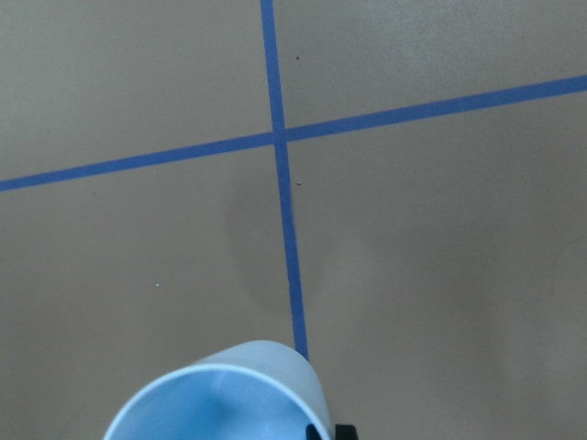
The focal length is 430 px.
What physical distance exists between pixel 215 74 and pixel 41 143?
7.18 inches

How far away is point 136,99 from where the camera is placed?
36.4 centimetres

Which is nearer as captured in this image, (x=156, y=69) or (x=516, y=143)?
(x=516, y=143)

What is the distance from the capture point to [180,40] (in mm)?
353

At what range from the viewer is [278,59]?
0.329m

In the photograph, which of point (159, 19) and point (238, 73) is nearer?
point (238, 73)

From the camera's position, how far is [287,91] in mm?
326

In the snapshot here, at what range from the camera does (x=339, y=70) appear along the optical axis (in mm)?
315

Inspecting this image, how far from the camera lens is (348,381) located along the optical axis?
31.1cm

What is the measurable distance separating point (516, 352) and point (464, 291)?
0.164 feet

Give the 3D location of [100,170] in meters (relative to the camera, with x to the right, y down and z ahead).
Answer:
(-0.169, -0.044, 0.374)

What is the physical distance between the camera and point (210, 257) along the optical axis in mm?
343

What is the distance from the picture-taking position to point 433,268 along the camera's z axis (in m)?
0.295

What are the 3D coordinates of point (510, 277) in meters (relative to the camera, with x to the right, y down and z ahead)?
(0.144, 0.038, 0.281)

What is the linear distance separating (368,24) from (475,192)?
143mm

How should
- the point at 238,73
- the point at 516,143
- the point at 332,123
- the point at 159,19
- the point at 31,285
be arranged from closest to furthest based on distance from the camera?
the point at 516,143, the point at 332,123, the point at 238,73, the point at 159,19, the point at 31,285

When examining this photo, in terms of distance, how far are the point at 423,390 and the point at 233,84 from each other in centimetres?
26.9

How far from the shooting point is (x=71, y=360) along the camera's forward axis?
381 millimetres

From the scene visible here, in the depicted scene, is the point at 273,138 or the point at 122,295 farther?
the point at 122,295

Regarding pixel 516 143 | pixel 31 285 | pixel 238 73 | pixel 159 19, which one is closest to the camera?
pixel 516 143

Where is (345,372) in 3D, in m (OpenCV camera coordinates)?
(0.039, 0.112, 0.311)

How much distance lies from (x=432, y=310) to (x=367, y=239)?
2.60 inches

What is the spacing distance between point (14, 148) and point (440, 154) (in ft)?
1.255
